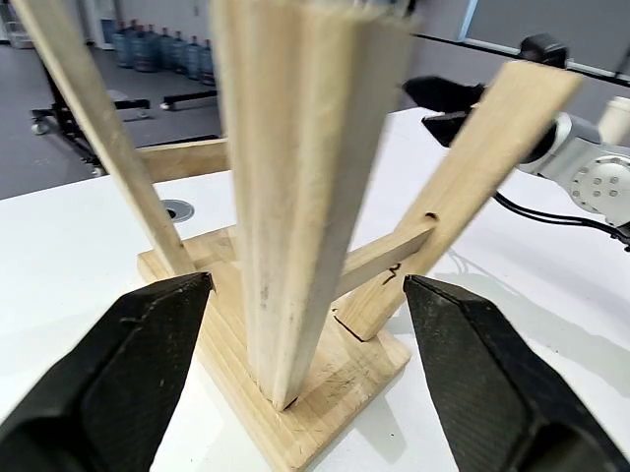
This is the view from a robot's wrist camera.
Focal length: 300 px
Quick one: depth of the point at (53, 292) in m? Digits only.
0.272
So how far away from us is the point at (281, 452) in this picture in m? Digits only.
0.176
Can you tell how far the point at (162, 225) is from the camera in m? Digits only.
0.203
